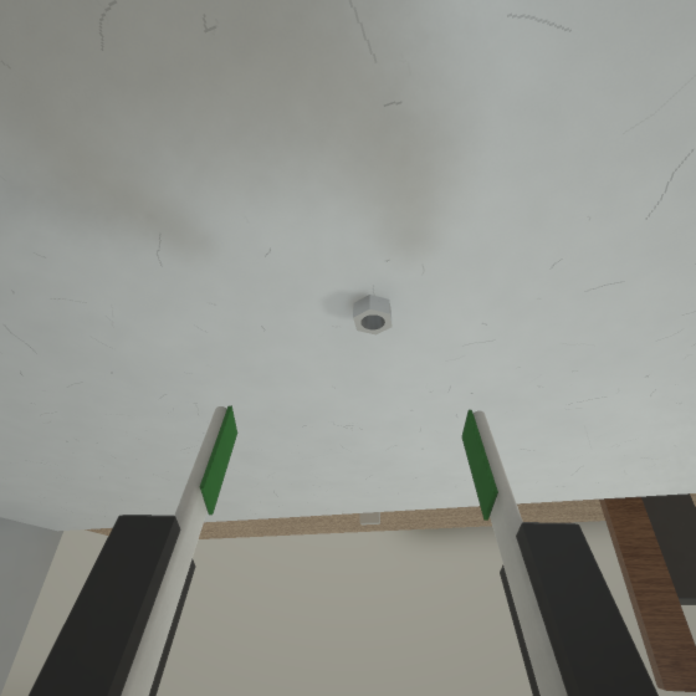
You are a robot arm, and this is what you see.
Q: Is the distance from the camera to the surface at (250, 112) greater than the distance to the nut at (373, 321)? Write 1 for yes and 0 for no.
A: 0
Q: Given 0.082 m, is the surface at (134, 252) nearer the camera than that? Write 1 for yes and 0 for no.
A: 0
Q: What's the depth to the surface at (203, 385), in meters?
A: The surface at (203, 385) sits about 0.302 m away.
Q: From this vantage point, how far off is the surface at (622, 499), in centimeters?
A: The surface at (622, 499) sits about 213.3 cm away.
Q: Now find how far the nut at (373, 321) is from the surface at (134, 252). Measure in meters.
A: They're about 0.123 m apart.
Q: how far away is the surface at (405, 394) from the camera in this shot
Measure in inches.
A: 12.0 in or so.
